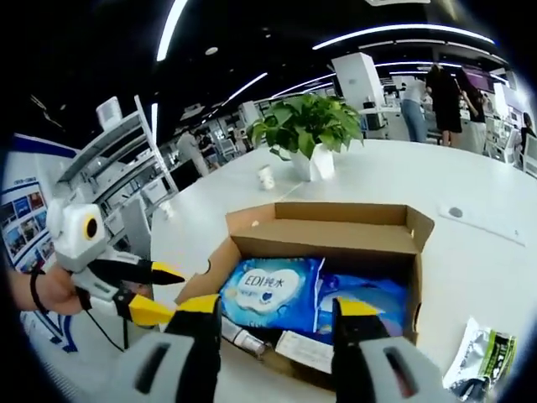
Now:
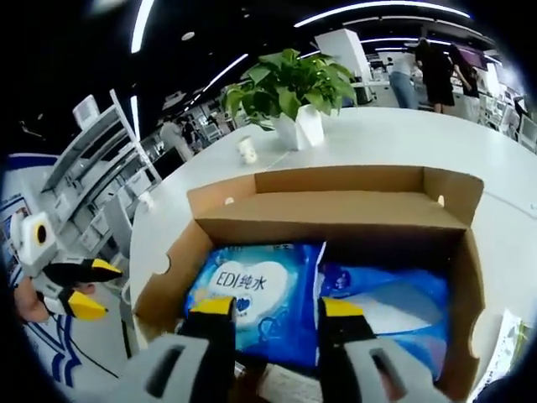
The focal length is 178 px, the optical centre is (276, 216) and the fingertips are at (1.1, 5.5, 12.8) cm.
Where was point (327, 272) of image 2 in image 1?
[325, 277]
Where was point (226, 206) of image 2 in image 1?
[253, 227]
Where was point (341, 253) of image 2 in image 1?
[336, 265]
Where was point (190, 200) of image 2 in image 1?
[227, 220]
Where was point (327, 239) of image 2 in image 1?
[326, 256]
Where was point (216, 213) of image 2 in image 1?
[248, 233]
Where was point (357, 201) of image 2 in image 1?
[351, 231]
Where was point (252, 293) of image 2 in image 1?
[274, 289]
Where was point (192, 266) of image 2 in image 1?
[225, 271]
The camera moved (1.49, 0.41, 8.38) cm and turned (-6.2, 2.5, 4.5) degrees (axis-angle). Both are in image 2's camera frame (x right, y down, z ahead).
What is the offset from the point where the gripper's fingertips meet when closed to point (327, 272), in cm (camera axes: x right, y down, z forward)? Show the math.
Match in image 1: (325, 277)
Lens distortion: too large to triangulate
Depth by eye ≈ 14.2 cm
Right of the camera ≈ 4.4 cm
Down from the camera ≈ 4.8 cm
Offset = (right, down, depth) − fingertips = (4.4, 4.8, 14.2) − (1.1, 5.5, 12.8) = (3.3, -0.7, 1.4) cm
If I closed now, would that point be between the fingertips? maybe
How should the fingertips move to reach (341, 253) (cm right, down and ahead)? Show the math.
Match in image 1: (336, 265)
Lens distortion: too large to triangulate
Depth by eye ≈ 14.0 cm
Right of the camera ≈ 5.5 cm
Down from the camera ≈ 3.1 cm
Offset = (right, down, depth) − fingertips = (5.5, 3.1, 14.0) − (1.1, 5.5, 12.8) = (4.4, -2.4, 1.2) cm
If I closed now, would that point be between the fingertips? no
